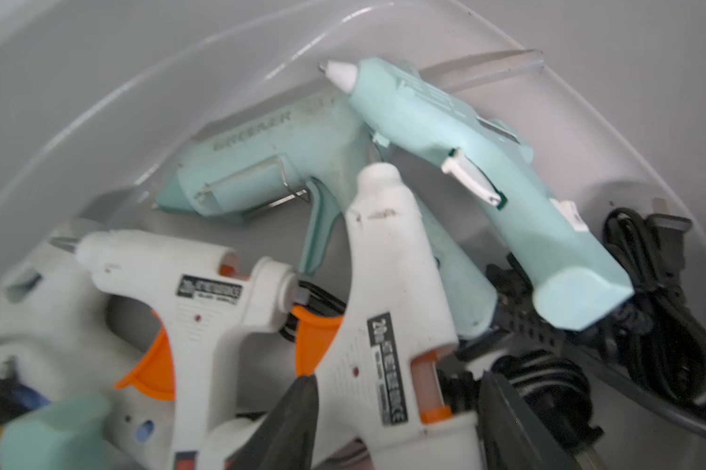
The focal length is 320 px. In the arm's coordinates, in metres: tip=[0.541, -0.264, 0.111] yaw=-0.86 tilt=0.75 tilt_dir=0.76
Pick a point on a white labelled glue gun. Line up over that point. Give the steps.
White labelled glue gun: pixel (386, 296)
Spot straight below the gripper: (398, 387)
Gap right in the image ≈ -0.004 m
Gap up in the image ≈ 0.026 m
Image right, in the arm's axes = (cos(yaw), sin(yaw)) = (cos(-0.86), sin(-0.86)) = (0.652, -0.758)
Image up, in the arm's axes = (-sin(yaw), cos(yaw)) = (0.758, 0.652)
Move = gap right × image right + gap up × image up = -0.004 × (0.652, -0.758) + 0.026 × (0.758, 0.652) = (0.017, 0.020) m
New position = tip + move = (0.541, -0.264) + (0.017, 0.020) = (0.558, -0.244) m
Length of the move = √(0.017² + 0.020²) = 0.026 m
Lined up before moving (within 0.02 m)? 0.026 ≥ 0.02, so no
